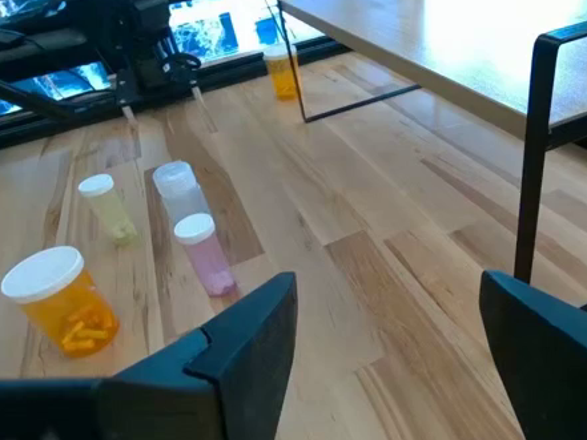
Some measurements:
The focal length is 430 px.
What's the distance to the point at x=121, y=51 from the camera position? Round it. 67 cm, roughly.
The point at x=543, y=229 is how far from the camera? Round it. Its depth is about 31 cm.
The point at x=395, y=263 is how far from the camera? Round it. It's 32 cm away.
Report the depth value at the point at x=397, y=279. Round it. Its depth is about 31 cm.
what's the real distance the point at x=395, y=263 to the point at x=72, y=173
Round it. The distance is about 44 cm.
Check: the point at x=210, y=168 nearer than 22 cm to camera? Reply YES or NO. NO.
